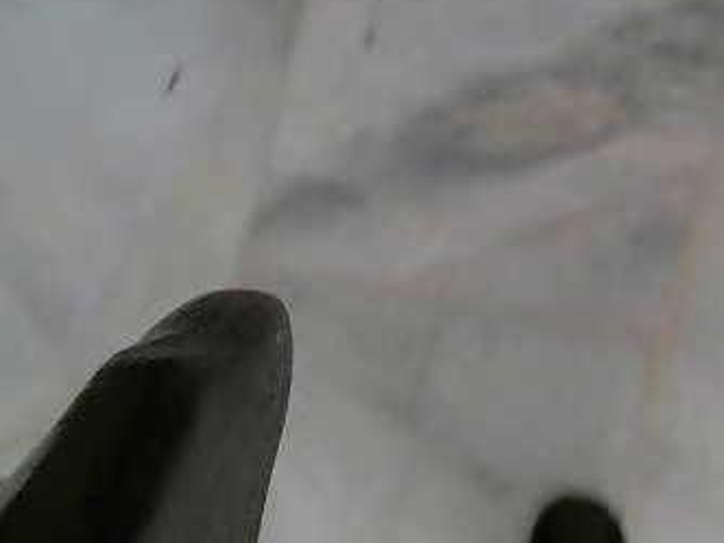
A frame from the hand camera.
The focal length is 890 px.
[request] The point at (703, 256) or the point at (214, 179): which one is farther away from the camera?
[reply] It would be the point at (214, 179).
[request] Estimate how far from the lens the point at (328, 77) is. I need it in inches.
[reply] I'd say 26.6 in.
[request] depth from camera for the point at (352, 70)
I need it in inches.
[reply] Depth: 26.4 in.
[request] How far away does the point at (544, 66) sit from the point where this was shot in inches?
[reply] Around 24.9 in.
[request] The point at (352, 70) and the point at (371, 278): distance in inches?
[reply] Somewhere around 6.3 in.
